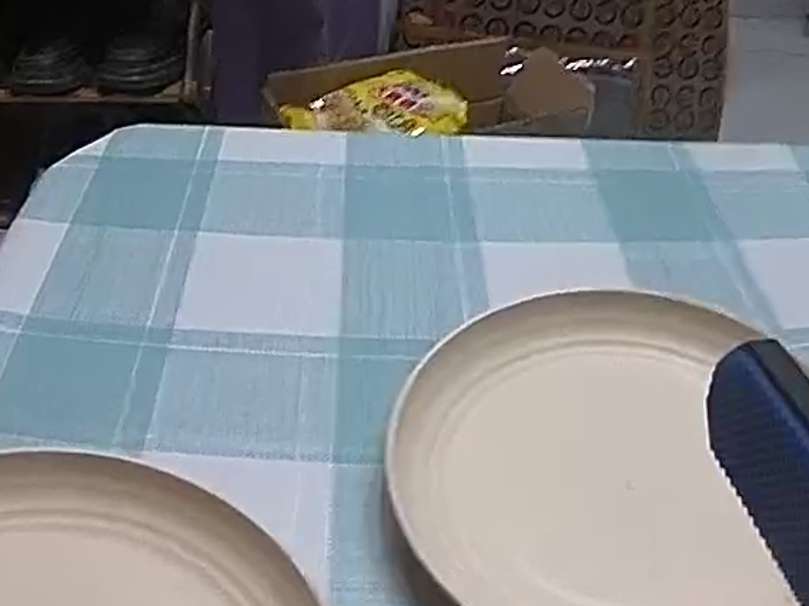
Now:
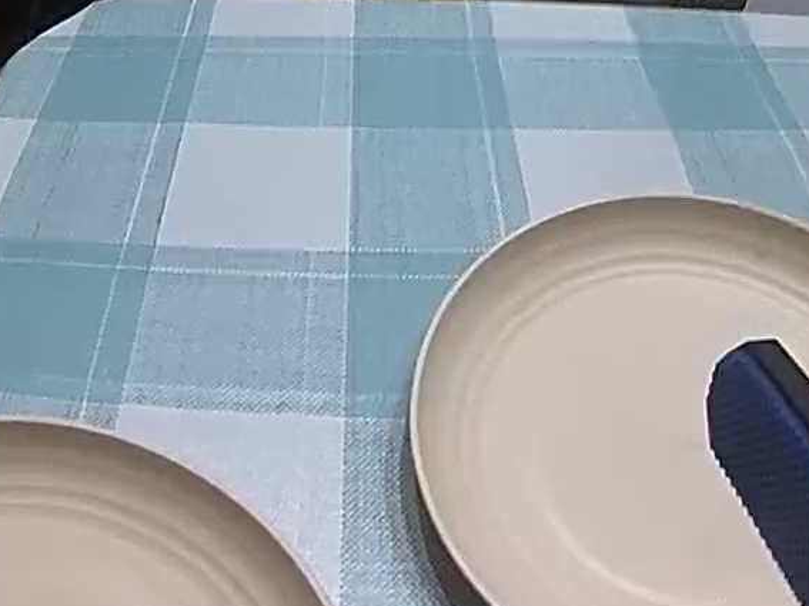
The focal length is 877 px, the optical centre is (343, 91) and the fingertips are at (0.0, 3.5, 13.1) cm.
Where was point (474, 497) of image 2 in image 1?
[440, 522]
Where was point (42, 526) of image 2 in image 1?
[61, 542]
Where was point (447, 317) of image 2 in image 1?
[418, 381]
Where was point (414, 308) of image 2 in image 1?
[391, 380]
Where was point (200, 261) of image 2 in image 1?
[212, 341]
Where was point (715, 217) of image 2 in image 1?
[655, 307]
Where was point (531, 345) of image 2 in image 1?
[491, 406]
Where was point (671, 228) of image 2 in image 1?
[616, 316]
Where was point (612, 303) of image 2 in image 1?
[564, 374]
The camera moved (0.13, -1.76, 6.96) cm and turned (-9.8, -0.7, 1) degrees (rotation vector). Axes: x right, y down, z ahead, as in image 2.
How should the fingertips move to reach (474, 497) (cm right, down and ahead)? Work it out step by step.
In image 1: (440, 522)
Lens distortion: too large to triangulate
Depth ≈ 24.1 cm
Right of the camera ≈ 3.9 cm
Down from the camera ≈ 12.2 cm
Offset = (right, down, depth) - fingertips = (3.9, 12.2, 24.1) - (0.0, 3.5, 13.1) = (3.9, 8.7, 11.0) cm
Between the fingers? no
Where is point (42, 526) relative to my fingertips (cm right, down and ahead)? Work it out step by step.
In image 1: (61, 542)
Lens distortion: large, but it mostly cancels out here
With the camera's turn undone = (61, 542) rotated by (9.8, 0.7, -1) degrees = (98, 369)
Parallax in y = 369 - 526 = -157 px
Pixels from centre = 369 - 91 = 278 px
Depth = (focal length · move down - pixels from centre · move ahead) / parallax = (877 · (-1.76) - 278 · 6.96) / (-157) = (-1543.52 - 1934.88) / (-157) = -3478.4 / (-157) = 22.2 cm
Right of the camera ≈ -8.7 cm
Down from the camera ≈ 12.7 cm
Offset = (right, down, depth) - fingertips = (-8.7, 12.7, 22.2) - (0.0, 3.5, 13.1) = (-8.7, 9.2, 9.1) cm
Between the fingers? no
